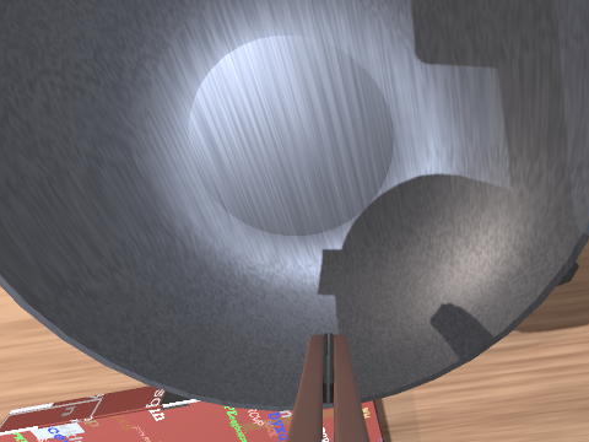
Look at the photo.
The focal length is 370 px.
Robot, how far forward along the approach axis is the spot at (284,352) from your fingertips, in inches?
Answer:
1.0 in or so.
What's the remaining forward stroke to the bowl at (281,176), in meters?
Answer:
Looks like 0.052 m.
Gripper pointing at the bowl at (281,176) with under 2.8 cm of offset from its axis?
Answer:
no
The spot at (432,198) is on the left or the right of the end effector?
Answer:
The spot at (432,198)? right.
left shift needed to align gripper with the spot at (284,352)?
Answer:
yes
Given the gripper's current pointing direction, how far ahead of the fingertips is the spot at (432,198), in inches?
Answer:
The spot at (432,198) is 1.9 in ahead.
